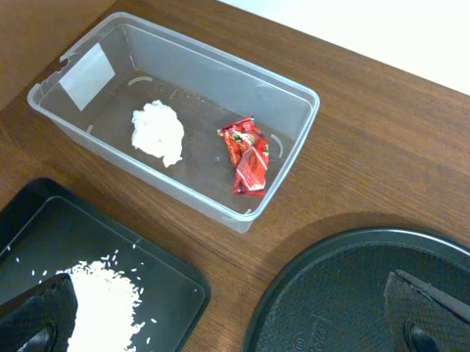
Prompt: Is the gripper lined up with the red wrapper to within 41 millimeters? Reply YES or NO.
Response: NO

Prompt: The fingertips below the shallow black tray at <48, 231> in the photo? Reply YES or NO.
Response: YES.

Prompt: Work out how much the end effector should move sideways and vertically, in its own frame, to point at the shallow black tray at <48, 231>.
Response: Left: 235 millimeters, down: 167 millimeters.

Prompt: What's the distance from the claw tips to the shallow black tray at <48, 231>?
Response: About 387 millimeters.

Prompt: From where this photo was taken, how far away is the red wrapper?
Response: 429 millimeters.

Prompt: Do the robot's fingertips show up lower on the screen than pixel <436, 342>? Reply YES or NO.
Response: NO.

